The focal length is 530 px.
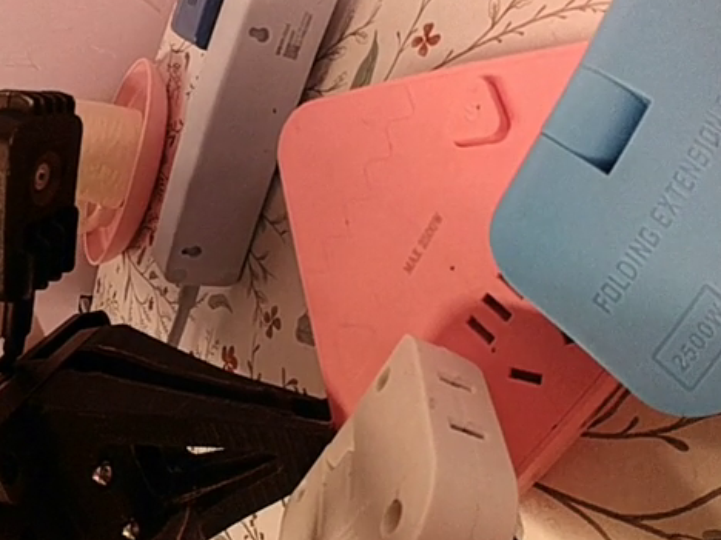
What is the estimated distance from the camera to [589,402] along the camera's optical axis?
0.09 meters

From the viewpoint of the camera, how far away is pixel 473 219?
0.366 ft

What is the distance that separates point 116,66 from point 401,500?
0.60 metres

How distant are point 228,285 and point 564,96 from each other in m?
0.22

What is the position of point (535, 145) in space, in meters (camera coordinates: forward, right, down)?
(0.088, 0.031, -0.022)

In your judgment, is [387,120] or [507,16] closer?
[387,120]

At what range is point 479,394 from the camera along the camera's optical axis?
88 mm

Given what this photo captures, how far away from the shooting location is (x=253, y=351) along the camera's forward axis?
24.8 cm

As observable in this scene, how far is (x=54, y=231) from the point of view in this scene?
128 millimetres

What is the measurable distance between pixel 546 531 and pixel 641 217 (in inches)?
3.61

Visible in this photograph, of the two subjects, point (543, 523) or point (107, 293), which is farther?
point (107, 293)

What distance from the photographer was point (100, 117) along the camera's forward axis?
0.42 meters

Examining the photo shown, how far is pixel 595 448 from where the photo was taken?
0.12m

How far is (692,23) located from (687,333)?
1.92 inches

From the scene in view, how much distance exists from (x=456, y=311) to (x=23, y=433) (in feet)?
0.36

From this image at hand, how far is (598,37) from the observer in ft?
0.26

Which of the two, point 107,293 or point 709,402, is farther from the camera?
point 107,293

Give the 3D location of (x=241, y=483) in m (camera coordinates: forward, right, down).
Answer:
(0.137, -0.033, 0.061)

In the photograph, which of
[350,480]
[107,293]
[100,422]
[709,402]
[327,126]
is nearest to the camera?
[709,402]

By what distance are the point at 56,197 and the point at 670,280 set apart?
144 mm

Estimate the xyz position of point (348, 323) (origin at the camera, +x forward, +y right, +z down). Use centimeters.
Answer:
(13.6, -0.3, 1.4)

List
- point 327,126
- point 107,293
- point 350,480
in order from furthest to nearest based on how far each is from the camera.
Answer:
1. point 107,293
2. point 327,126
3. point 350,480

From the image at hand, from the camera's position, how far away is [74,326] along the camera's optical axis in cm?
16.7
